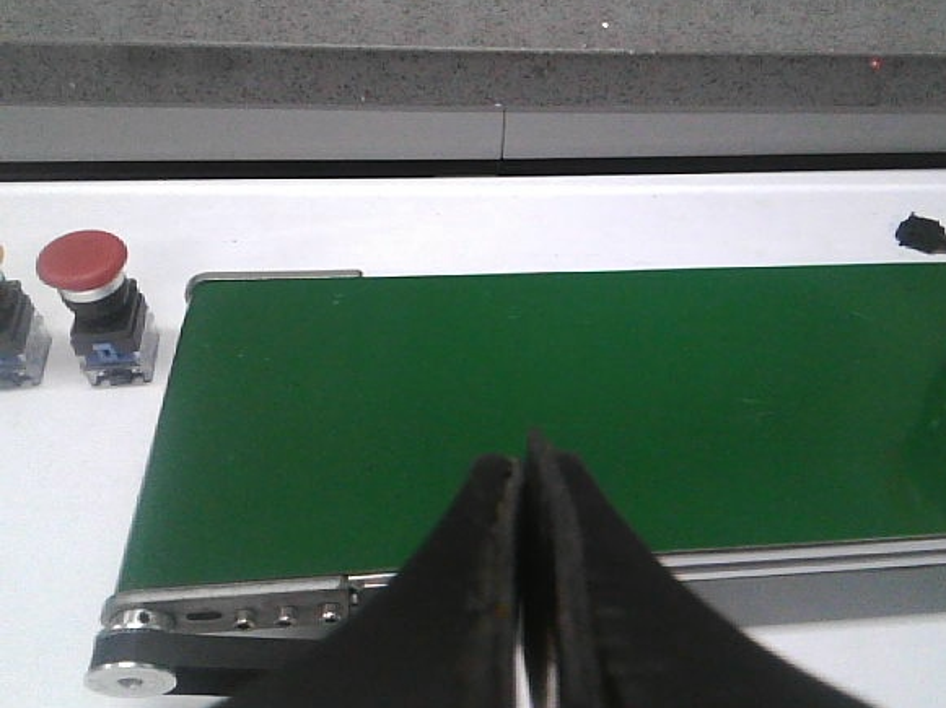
Distance from the jaw tips to the red button @ [82, 261] along the approach axis (mm)? Digits only.

258

Is the target, the red button @ [82, 261], left or right of where the fingers are?

left

